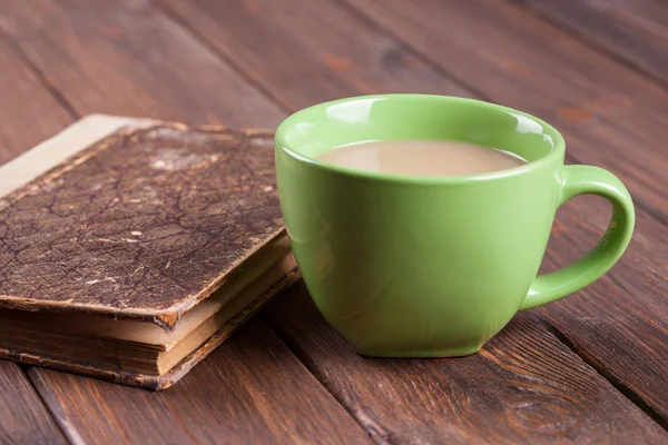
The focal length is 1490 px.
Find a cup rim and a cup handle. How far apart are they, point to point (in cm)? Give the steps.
Cup rim: pixel (414, 178), depth ≈ 47.6 cm
Cup handle: pixel (601, 249), depth ≈ 52.9 cm
Gap in the image plane ≈ 7.3 cm
Depth gap = 52.9 - 47.6 = 5.3 cm
Straight-line distance = √(gap in the image plane² + depth gap²) = √(7.3² + 5.3²) = 9.0 cm
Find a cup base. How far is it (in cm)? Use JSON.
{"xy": [419, 353], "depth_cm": 52.3}
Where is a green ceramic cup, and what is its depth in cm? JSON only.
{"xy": [433, 225], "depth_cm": 48.1}
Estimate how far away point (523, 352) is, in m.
0.532
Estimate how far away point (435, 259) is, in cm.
48.8
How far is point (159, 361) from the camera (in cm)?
50.8
